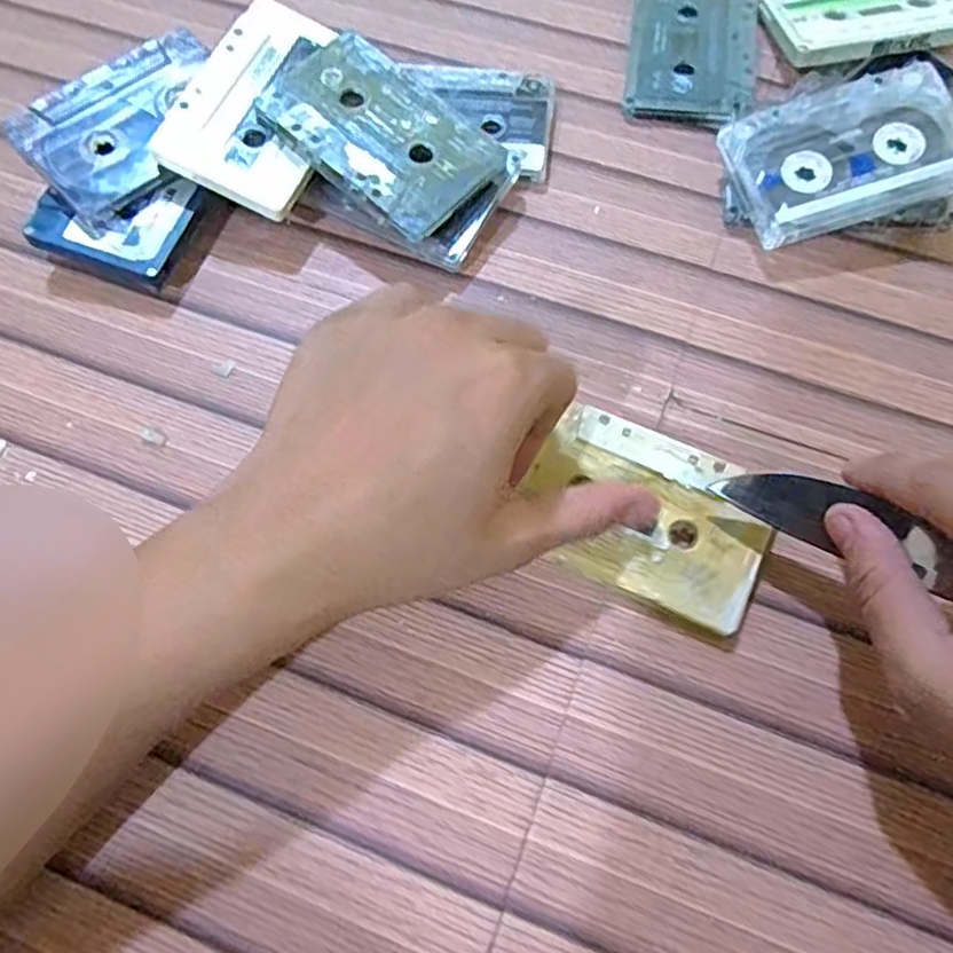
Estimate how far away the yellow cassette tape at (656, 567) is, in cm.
28.6
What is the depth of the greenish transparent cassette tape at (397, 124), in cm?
33.5
